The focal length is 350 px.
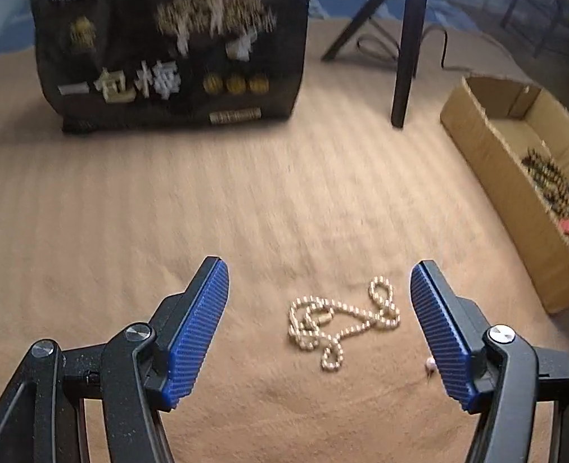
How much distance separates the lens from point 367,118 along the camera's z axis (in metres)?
0.338

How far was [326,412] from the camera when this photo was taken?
195 mm

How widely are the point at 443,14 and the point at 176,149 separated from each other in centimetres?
64.0

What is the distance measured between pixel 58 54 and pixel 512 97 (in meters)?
0.497

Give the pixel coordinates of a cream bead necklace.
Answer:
(338, 306)

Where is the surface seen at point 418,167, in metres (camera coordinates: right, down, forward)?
(0.129, -0.060, 0.311)

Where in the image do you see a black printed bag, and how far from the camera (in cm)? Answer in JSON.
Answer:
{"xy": [172, 55], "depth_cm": 24.4}

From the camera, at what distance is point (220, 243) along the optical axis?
0.809 ft

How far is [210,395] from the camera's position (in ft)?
0.635

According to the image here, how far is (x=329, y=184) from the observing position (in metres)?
0.286

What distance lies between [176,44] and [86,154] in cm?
12.6

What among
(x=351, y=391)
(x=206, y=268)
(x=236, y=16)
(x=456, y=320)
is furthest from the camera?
(x=236, y=16)

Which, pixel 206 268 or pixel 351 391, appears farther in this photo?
pixel 351 391

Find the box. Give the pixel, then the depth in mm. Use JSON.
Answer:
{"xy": [501, 153], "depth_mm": 260}

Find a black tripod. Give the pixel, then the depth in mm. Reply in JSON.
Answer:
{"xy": [408, 46], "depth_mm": 293}

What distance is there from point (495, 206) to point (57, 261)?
0.383m

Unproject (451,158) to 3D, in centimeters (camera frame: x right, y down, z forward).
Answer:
(17.3, -7.2, 32.4)

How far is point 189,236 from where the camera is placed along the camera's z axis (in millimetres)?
247

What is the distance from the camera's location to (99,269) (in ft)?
0.729

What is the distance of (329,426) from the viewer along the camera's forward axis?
0.191 meters

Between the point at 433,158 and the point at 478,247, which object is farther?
the point at 433,158
